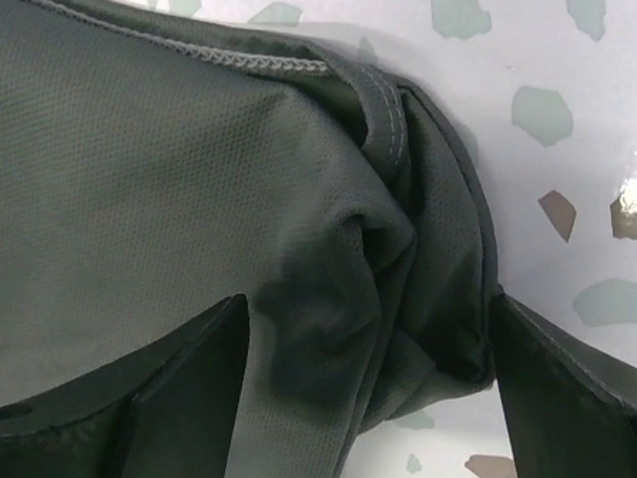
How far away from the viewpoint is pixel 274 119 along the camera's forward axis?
13.9 centimetres

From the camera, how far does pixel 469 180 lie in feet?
0.447

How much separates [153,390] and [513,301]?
0.286ft

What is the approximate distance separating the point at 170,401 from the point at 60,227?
0.100 metres

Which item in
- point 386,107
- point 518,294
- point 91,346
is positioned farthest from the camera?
point 91,346

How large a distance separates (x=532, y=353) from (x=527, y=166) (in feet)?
0.158

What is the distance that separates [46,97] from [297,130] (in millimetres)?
68

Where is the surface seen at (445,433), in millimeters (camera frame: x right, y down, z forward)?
(40, 62, 174)

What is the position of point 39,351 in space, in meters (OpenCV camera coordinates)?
(-0.096, 0.039, 0.202)

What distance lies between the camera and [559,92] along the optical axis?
0.402ft

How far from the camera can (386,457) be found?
18.6 centimetres

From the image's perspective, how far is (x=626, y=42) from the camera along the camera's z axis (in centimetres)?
11.4

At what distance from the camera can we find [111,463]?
0.244 feet

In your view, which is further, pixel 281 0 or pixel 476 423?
pixel 476 423

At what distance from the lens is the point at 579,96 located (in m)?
0.121

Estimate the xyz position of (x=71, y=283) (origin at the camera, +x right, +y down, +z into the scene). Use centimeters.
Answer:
(-7.7, 1.4, 18.3)

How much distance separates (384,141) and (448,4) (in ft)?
0.110

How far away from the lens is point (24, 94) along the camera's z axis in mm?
154

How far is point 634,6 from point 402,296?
0.086m

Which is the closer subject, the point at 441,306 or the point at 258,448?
the point at 441,306

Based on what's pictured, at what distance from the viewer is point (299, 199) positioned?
0.145m

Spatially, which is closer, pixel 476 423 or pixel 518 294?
pixel 518 294

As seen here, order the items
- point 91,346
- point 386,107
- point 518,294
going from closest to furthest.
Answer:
point 386,107 → point 518,294 → point 91,346
